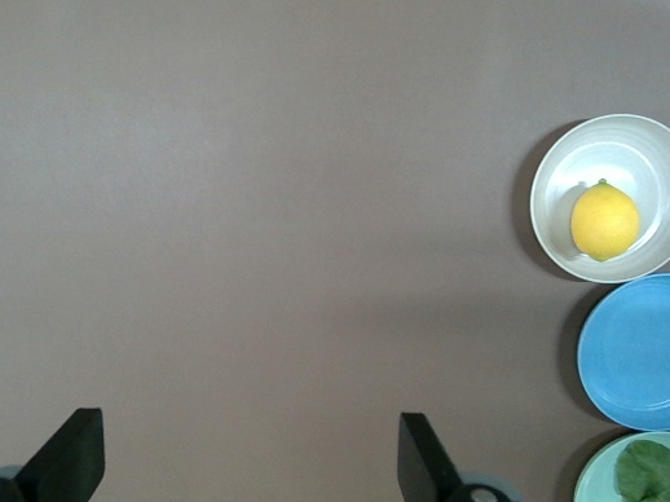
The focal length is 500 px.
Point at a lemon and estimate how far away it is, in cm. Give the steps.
Location: (605, 220)
Opposite edges: (578, 248), (629, 197)
Apparent size = √((629 − 578)² + (248 − 197)²) = 72 px
Real size ≈ 7.6 cm
Depth = focal length × real size / apparent size = 500 × 7.6 / 72 = 52.8 cm
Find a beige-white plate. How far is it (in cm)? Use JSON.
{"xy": [555, 177], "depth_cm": 59.5}
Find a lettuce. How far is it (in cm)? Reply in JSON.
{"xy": [655, 475], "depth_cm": 62.3}
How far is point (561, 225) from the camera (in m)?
0.60
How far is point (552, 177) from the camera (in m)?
0.59
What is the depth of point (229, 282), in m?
0.62
